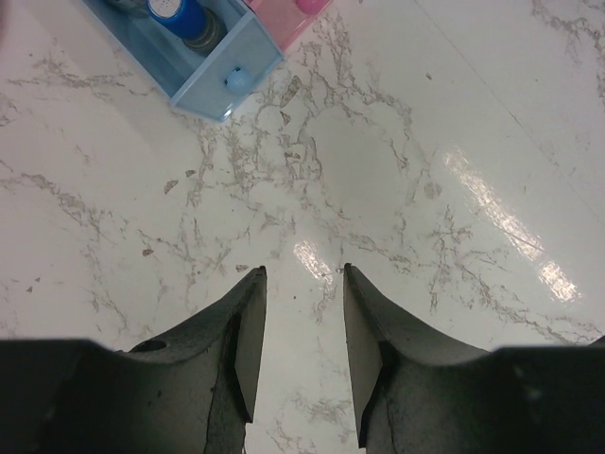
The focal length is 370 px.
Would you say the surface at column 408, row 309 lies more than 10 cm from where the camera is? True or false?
True
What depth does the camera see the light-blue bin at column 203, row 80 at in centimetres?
23.2 cm
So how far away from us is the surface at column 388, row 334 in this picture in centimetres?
8.0 cm
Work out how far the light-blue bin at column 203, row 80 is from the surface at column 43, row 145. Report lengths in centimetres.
19.3 cm
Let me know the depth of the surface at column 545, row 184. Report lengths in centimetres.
27.4 cm
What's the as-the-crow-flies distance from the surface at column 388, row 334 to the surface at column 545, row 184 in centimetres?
25.8 cm
